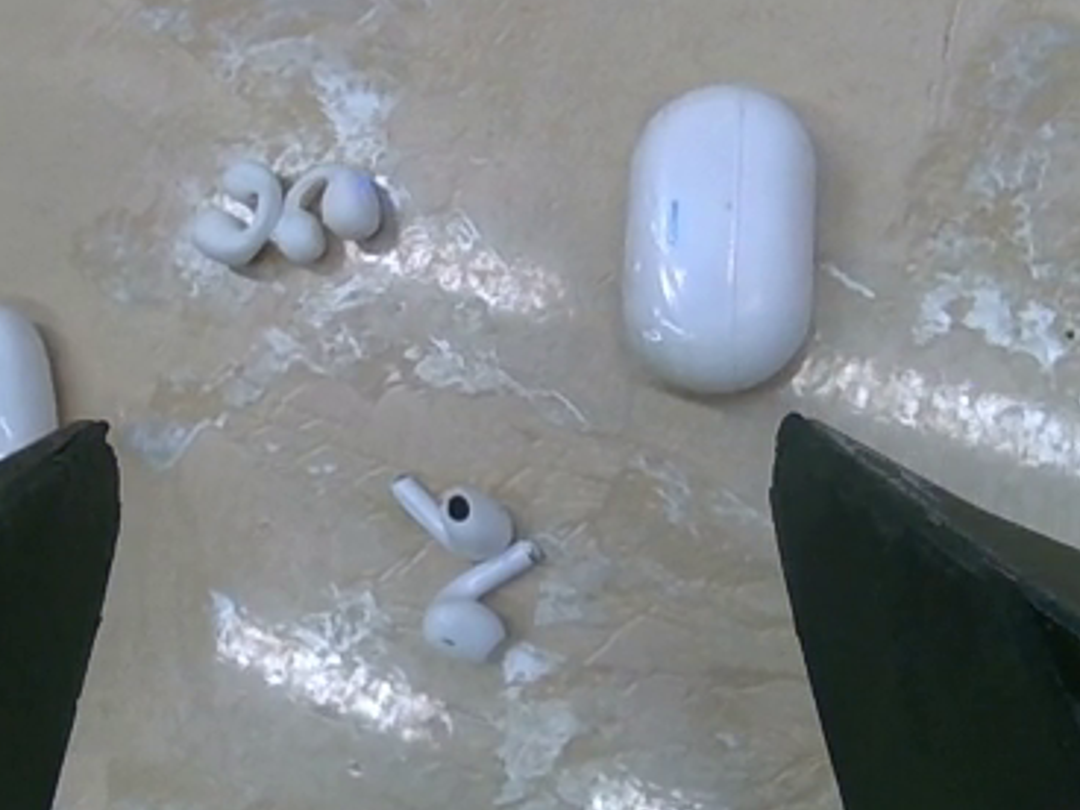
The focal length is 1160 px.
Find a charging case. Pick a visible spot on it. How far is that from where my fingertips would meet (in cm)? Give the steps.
Where the fingertips would meet: pixel (440, 444), depth ≈ 14.9 cm
Charging case: pixel (717, 230), depth ≈ 23.9 cm
Ahead = object depth − fingertip depth = 23.9 − 14.9 = 9.0 cm
Right of the fingertips ≈ 5.6 cm
Down from the fingertips ≈ -3.3 cm
Straight-line distance = √(ahead² + right² + down²) = √(9.0² + 5.6² + (-3.3)²) = 11.1 cm
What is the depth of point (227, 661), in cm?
28.1
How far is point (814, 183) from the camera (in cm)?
24.5
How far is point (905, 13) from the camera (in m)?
0.261
